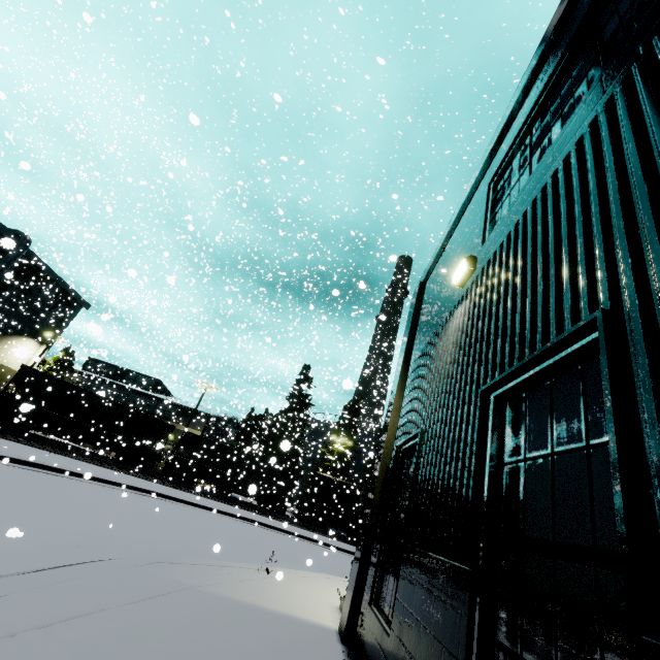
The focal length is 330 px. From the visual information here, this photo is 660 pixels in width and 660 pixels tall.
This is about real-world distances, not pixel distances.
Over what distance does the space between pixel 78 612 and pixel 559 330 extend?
553 centimetres

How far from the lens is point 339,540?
28609mm

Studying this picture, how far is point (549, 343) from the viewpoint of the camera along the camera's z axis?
2379mm

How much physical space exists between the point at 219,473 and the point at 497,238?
33.3m

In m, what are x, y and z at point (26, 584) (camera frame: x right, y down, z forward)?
(-3.49, 2.92, 3.80)

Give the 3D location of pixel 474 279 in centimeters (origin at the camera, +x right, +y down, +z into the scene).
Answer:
(209, -72, 475)

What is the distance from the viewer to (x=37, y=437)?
73.9 feet

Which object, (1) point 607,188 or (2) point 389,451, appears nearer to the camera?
(1) point 607,188

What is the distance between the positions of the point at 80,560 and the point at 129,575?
4.99 feet

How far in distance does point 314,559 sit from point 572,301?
1718 cm

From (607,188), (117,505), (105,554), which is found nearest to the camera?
(607,188)

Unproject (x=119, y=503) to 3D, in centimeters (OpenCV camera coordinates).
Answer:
(-791, 652, 1238)

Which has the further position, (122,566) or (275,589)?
(275,589)

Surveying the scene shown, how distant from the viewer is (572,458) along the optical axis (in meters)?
2.11

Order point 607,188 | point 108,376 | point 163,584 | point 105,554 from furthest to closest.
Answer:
point 108,376, point 105,554, point 163,584, point 607,188

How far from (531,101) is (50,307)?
1982 inches

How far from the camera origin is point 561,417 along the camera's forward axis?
7.64 ft

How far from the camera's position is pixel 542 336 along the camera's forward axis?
2584mm

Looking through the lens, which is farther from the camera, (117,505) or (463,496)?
(117,505)

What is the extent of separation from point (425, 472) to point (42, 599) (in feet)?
15.2

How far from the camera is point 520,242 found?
140 inches

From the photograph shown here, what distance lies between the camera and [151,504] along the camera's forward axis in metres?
14.7

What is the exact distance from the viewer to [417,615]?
334 cm
